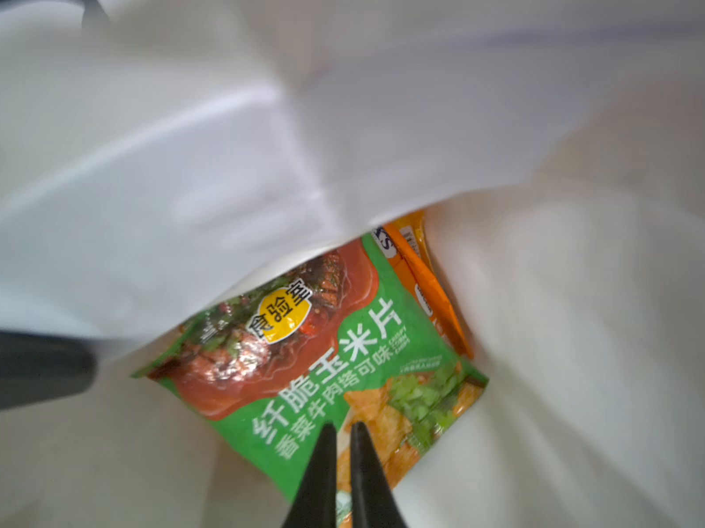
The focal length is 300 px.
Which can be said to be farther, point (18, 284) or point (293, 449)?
point (293, 449)

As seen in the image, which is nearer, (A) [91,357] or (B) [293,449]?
(A) [91,357]

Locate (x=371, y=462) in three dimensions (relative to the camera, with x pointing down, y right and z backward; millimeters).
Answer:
(46, 5, -73)

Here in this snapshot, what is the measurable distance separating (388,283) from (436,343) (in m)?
0.046

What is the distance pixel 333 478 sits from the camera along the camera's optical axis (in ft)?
0.238

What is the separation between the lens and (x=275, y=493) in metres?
0.194

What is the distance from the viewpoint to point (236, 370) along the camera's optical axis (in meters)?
0.139

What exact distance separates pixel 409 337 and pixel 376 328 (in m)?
0.021

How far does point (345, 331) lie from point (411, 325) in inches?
1.52

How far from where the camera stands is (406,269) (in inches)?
7.56

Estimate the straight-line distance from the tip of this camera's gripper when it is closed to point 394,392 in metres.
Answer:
0.079

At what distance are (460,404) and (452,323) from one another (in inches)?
1.75

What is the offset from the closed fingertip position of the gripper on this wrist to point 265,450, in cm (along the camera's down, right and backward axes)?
(3.6, -4.0, -5.2)

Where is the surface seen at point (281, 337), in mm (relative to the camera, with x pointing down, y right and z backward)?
(33, -35, -143)

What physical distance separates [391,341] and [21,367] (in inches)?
5.35

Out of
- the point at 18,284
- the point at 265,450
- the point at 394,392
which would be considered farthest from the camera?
the point at 394,392

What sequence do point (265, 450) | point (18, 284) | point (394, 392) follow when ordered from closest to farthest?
point (18, 284)
point (265, 450)
point (394, 392)

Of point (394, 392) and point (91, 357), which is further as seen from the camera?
point (394, 392)

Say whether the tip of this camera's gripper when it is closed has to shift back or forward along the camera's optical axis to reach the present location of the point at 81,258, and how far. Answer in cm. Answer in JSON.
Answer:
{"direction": "back", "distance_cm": 4.4}

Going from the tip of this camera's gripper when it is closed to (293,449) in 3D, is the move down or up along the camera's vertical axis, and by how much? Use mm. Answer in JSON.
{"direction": "down", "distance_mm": 36}

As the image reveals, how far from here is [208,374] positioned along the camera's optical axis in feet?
0.455

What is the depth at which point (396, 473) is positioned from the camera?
171 millimetres

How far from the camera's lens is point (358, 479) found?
69 millimetres

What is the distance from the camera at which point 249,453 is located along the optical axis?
14.6cm

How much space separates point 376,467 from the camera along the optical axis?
72mm

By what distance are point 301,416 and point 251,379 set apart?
0.031 m

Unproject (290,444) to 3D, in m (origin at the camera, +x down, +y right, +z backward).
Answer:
(0.085, -0.031, -0.147)
